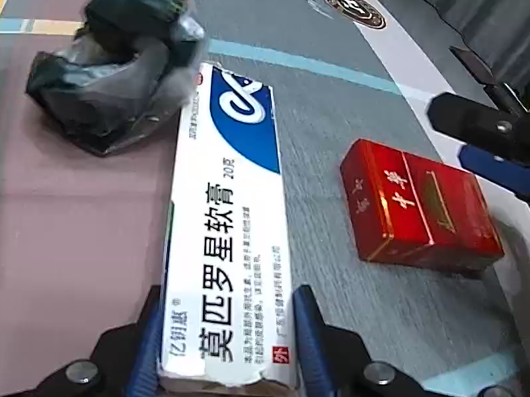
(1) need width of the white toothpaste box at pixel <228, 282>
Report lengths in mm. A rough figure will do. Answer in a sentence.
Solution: The real width of the white toothpaste box at pixel <228, 282> is roughly 39 millimetres.
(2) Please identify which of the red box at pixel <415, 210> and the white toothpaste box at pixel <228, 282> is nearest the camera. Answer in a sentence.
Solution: The nearer to the camera, of the red box at pixel <415, 210> and the white toothpaste box at pixel <228, 282>, is the white toothpaste box.
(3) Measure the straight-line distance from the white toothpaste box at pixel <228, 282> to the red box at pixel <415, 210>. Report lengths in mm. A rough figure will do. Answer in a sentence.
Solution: The white toothpaste box at pixel <228, 282> and the red box at pixel <415, 210> are 102 millimetres apart.
